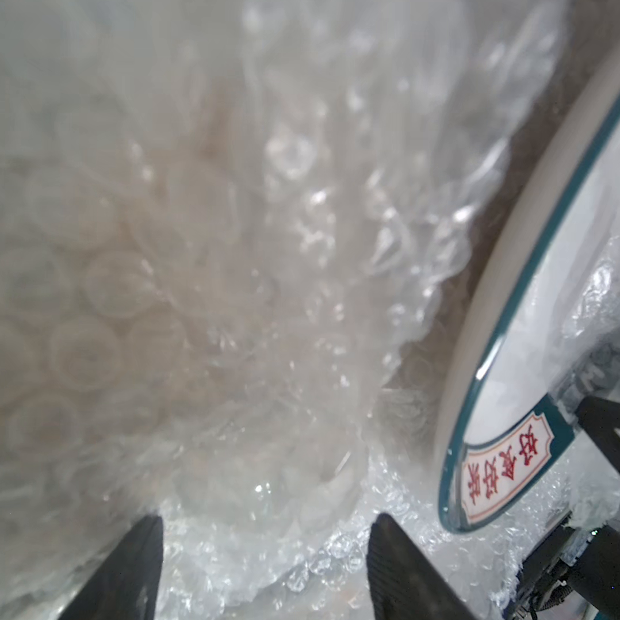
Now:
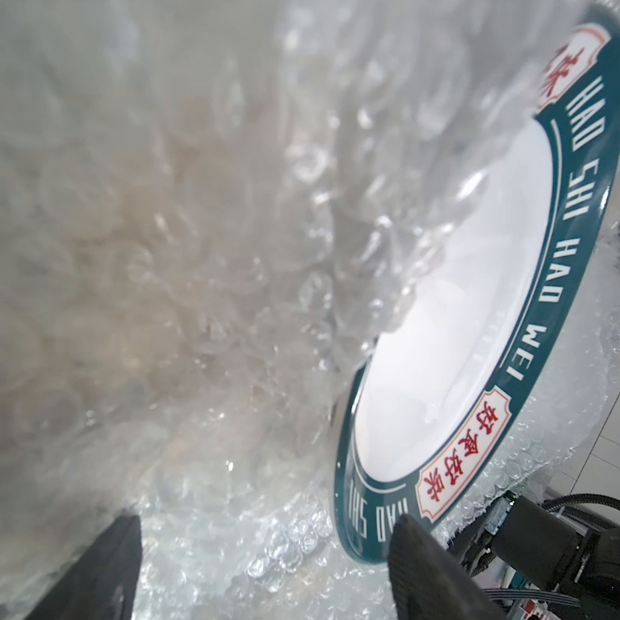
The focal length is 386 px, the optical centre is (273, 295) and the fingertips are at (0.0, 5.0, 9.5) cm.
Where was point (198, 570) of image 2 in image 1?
[224, 578]
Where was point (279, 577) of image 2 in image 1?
[320, 593]
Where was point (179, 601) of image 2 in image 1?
[207, 610]
